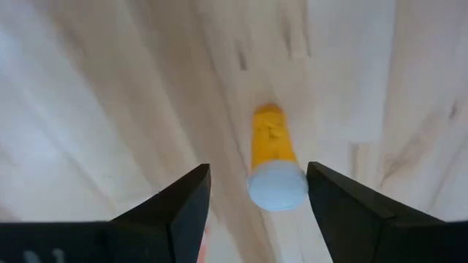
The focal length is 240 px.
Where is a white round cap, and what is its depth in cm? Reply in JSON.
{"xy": [276, 183], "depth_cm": 9.9}
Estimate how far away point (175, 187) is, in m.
0.079
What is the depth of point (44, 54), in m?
0.126
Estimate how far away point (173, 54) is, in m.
0.128
